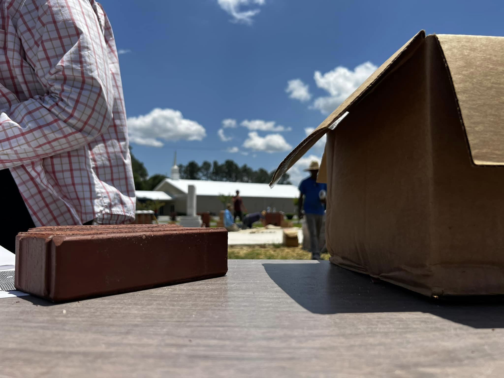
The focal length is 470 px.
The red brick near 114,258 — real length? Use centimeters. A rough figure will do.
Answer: I'd say 19 cm.
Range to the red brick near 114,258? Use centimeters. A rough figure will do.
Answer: I'd say 42 cm.
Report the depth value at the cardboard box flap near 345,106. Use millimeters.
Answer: About 426 mm from the camera.
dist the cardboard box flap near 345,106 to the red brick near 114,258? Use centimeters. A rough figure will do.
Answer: It's about 25 cm.
